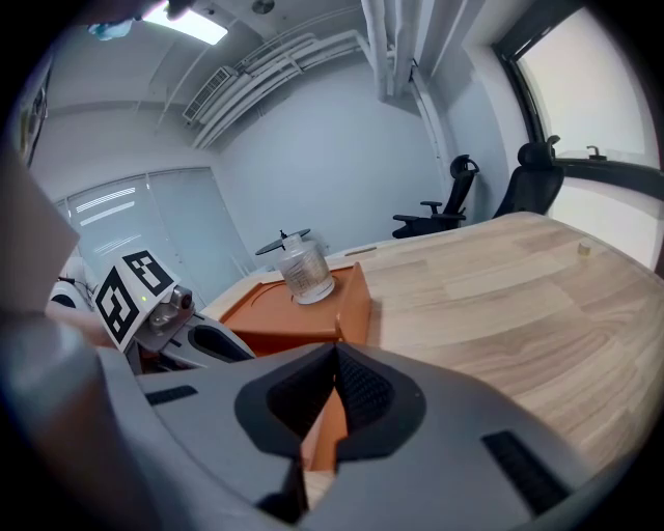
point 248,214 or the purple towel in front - Can't see any purple towel.
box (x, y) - 260,312
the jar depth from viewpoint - 202 mm.
